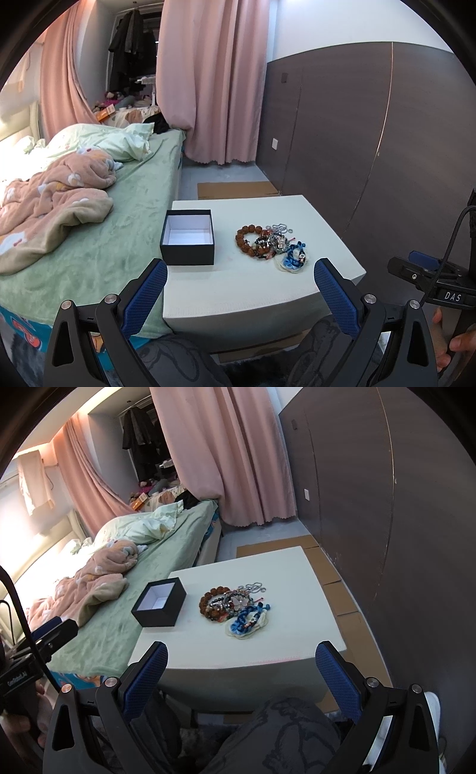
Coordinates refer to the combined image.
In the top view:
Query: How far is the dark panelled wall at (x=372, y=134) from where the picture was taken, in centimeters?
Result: About 59.8cm.
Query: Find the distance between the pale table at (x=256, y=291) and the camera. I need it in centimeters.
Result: About 31.2cm.
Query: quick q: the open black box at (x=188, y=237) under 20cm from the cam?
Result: No.
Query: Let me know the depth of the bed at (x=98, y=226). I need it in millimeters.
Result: About 393mm.
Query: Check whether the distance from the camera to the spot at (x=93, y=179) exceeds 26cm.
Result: Yes.
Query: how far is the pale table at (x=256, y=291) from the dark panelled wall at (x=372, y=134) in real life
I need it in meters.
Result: About 0.780m.
